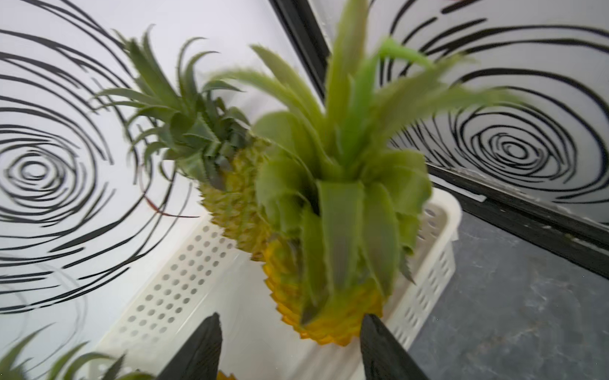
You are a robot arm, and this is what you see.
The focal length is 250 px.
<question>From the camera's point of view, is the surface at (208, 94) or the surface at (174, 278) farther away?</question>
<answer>the surface at (174, 278)</answer>
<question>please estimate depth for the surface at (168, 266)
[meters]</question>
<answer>~0.308 m</answer>
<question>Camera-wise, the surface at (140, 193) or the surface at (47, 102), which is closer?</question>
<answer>the surface at (47, 102)</answer>
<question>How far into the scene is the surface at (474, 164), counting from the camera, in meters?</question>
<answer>~0.285 m</answer>
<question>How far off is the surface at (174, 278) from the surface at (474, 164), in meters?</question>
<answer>~0.383 m</answer>
